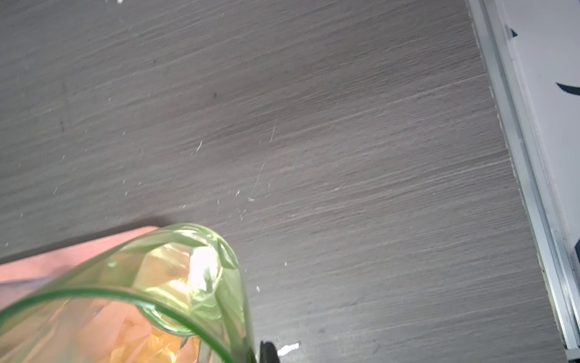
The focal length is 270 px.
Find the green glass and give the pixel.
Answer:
(121, 333)

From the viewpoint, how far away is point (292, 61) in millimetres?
335

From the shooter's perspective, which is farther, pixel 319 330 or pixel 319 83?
pixel 319 83

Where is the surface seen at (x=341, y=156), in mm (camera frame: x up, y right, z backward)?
(25, 56, -322)

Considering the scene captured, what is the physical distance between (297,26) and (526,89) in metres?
0.265

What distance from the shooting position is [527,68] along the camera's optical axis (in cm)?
34.5

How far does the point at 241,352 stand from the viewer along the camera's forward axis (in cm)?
7.9

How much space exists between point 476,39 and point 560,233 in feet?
0.705

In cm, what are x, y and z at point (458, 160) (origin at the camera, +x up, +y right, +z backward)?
(2.0, 18.0, -31.9)

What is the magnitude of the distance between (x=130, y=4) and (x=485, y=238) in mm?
498

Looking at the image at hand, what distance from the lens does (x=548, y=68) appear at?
341 mm

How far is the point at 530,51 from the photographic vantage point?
34.7cm

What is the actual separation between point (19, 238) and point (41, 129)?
0.460 ft

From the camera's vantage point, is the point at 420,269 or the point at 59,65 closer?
the point at 420,269

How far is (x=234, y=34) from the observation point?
1.114 ft

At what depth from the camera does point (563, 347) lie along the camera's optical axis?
0.298 metres

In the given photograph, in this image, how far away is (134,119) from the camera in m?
0.332

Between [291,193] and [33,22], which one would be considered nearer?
[291,193]
